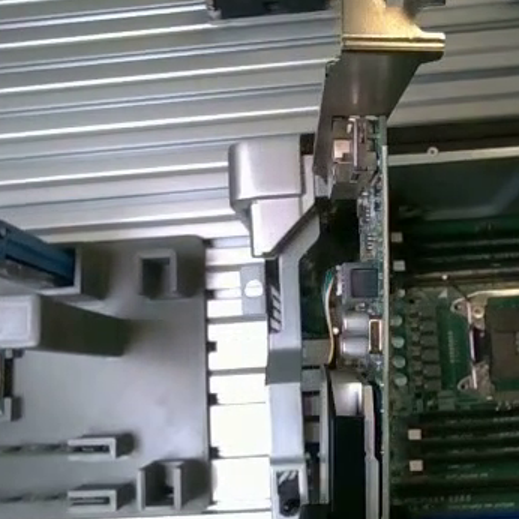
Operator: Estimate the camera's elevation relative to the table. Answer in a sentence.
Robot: The camera is at 44.4 centimeters.
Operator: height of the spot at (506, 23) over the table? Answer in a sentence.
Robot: Its height is 0.0 centimeters.
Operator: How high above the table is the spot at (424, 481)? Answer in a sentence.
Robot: Its height is 2.4 centimeters.
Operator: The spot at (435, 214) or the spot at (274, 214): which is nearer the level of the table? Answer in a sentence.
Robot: The spot at (435, 214) is lower.
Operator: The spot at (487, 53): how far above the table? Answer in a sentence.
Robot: It's 0.0 centimeters up.
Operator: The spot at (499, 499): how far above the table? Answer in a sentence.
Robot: It's 2.3 centimeters up.
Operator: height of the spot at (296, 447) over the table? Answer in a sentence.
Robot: It's 17.3 centimeters up.
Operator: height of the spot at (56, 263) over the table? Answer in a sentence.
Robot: It's 6.1 centimeters up.
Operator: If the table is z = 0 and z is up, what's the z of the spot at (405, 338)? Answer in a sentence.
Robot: Its height is 2.2 centimeters.
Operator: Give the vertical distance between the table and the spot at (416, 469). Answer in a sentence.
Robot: Its height is 4.0 centimeters.
